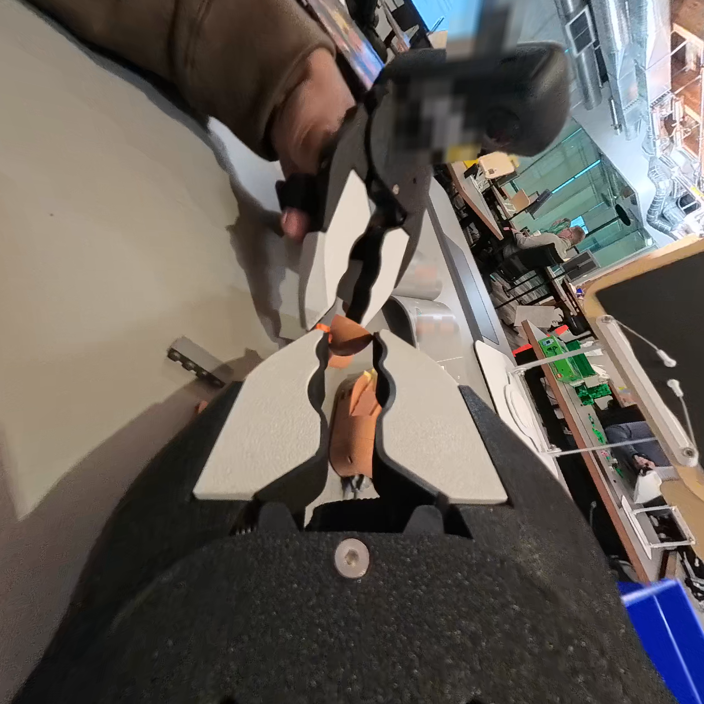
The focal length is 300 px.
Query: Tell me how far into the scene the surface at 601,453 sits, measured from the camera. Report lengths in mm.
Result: 1504 mm
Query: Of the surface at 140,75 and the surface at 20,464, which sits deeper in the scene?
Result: the surface at 140,75
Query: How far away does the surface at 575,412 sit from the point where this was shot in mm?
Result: 1478 mm
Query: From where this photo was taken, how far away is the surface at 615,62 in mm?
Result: 4290 mm
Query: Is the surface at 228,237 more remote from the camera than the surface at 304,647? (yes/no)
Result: yes
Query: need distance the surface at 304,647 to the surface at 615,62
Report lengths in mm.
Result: 7123 mm
